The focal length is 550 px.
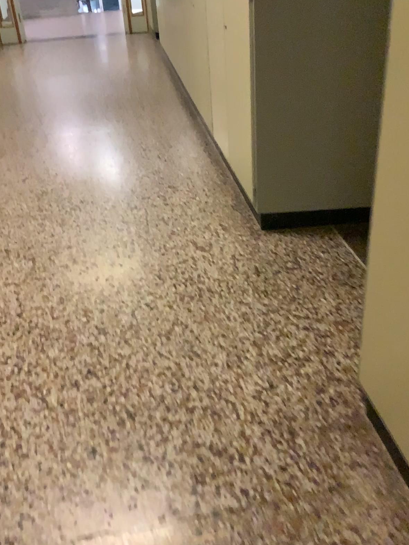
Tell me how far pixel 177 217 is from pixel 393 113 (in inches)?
77.7

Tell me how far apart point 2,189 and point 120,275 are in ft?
4.93

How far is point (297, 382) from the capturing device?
1.96m

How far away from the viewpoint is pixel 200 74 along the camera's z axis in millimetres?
4280

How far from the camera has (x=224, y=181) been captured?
11.6 ft

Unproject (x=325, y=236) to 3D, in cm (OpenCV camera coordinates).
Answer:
(63, -19, 286)

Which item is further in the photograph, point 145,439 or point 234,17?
point 234,17

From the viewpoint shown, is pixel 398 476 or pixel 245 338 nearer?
pixel 398 476

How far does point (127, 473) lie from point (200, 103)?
347cm

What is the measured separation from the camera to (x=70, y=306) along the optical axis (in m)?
2.45

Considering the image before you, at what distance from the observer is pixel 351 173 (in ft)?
9.23

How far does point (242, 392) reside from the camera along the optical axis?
193 cm

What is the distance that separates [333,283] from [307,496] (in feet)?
3.62

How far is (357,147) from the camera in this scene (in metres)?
2.73

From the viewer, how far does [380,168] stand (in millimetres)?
1356

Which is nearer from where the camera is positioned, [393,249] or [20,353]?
[393,249]

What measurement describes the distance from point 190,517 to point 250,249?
1.48 metres

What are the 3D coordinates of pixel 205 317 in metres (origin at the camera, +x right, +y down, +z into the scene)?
(0.01, 0.19, 2.32)

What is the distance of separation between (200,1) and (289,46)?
1657 millimetres

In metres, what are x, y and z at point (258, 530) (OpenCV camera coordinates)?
(0.14, 0.68, 1.50)

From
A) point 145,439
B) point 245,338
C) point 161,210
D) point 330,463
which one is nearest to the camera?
point 330,463

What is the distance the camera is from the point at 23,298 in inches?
99.6

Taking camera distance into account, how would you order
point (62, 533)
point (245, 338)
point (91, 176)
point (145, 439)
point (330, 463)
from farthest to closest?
1. point (91, 176)
2. point (245, 338)
3. point (145, 439)
4. point (330, 463)
5. point (62, 533)
